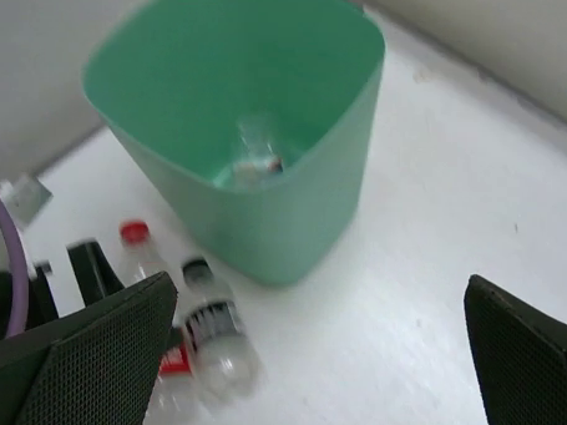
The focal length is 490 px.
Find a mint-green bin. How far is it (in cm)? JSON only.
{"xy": [242, 41], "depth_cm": 50.2}
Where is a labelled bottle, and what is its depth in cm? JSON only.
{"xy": [226, 358], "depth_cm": 48.5}
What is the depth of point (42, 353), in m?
0.087
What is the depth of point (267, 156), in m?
0.612
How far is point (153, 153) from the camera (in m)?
0.347
